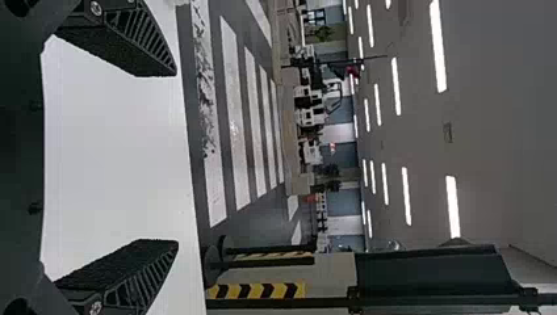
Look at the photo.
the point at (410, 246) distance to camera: 20.4ft
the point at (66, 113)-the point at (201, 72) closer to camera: the point at (66, 113)
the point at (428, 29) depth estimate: 14.1ft
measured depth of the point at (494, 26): 8.7ft
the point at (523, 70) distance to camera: 7.6ft
